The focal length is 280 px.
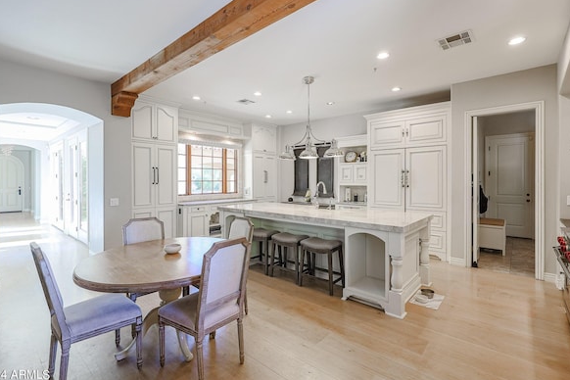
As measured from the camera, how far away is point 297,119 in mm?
6763

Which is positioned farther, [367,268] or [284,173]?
[284,173]

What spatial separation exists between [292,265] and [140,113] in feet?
11.7

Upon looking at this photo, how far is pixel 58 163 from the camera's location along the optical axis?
24.5 feet

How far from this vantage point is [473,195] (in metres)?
4.12

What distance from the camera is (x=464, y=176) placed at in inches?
162

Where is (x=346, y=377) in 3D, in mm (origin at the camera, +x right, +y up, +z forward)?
(410, -1246, 1906)

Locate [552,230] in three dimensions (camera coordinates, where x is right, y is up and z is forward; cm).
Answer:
(333, -50, 345)

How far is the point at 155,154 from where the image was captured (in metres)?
5.07

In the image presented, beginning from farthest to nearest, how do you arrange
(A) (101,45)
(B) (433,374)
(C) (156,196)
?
(C) (156,196)
(A) (101,45)
(B) (433,374)

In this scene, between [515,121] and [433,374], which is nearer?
[433,374]

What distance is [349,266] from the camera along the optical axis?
3.08 metres

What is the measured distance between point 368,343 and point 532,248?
489cm

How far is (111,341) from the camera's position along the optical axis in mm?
2379

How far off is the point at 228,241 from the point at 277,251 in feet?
8.67

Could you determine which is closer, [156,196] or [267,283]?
[267,283]

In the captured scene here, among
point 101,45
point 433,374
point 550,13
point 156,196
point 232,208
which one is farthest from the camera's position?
point 156,196

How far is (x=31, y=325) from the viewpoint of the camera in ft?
8.63

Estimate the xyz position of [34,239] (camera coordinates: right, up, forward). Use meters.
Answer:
(-5.43, -1.07, 6.37)

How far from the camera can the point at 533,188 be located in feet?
19.1

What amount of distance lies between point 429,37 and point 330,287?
2.82m

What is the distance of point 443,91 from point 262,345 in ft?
14.9

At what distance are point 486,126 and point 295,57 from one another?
5239 millimetres
